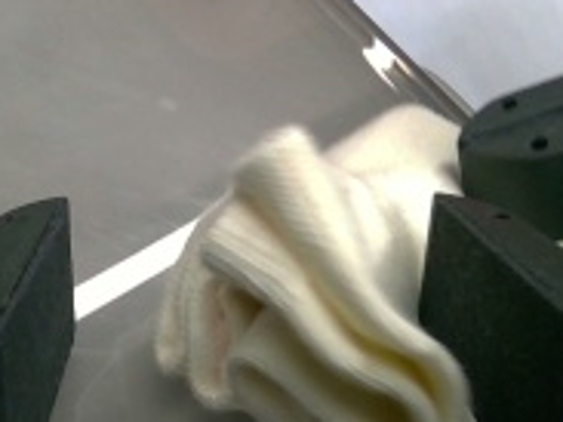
The z-distance from the camera to point (324,275) is 8.5 cm.
Point (453,217) has a depth from the camera of 9.0 cm.
From where the picture was taken, point (450,167) is about 11.2 cm away.
Checking point (256,41) against point (250,217), the one with less depth is point (250,217).
